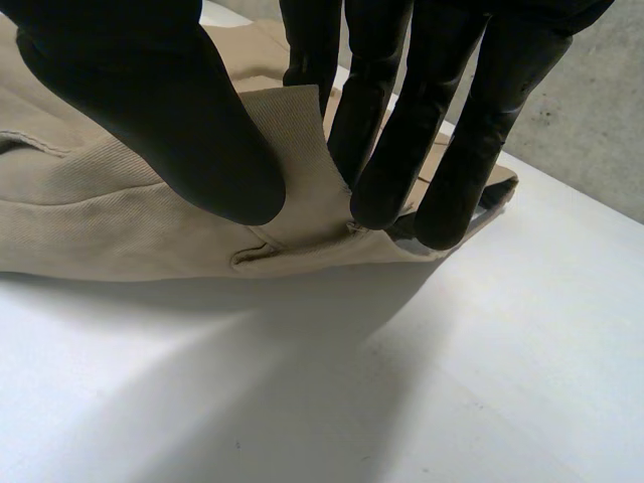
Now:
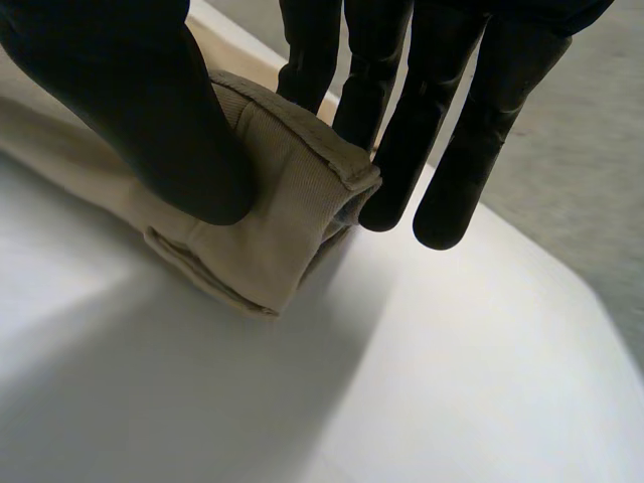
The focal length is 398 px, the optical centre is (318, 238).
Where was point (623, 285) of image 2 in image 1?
out of view
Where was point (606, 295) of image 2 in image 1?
out of view
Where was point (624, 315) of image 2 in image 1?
out of view
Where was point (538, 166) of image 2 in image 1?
out of view
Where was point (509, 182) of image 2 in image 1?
out of view
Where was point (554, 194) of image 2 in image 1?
out of view
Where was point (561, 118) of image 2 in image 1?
out of view
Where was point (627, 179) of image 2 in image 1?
out of view
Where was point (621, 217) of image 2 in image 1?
out of view
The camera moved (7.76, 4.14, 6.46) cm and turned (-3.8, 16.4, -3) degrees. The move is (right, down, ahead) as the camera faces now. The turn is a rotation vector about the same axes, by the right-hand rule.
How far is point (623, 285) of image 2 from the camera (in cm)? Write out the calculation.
Same point in image 1: out of view, so can't triangulate
Depth ≈ 58.1 cm
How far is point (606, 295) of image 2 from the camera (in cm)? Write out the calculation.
Same point in image 1: out of view, so can't triangulate
Depth ≈ 59.5 cm
